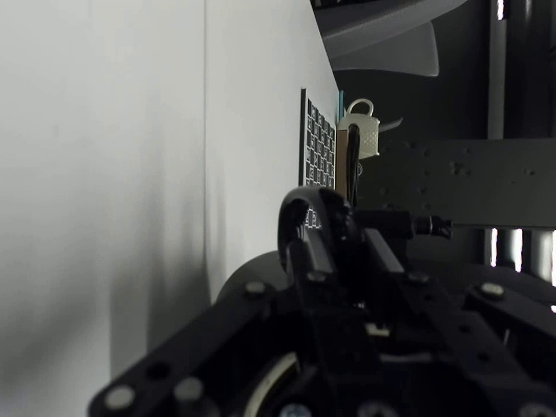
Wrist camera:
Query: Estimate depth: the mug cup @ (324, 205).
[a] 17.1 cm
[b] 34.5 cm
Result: a
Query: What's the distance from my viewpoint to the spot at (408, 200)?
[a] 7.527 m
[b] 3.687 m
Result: b
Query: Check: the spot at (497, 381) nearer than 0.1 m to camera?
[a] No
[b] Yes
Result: b
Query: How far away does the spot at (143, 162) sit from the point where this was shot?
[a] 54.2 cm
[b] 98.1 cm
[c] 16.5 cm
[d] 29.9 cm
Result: c
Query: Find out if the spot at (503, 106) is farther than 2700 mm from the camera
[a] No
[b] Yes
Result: b
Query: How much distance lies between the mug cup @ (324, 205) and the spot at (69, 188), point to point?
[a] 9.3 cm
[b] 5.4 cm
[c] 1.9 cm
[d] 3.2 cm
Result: a
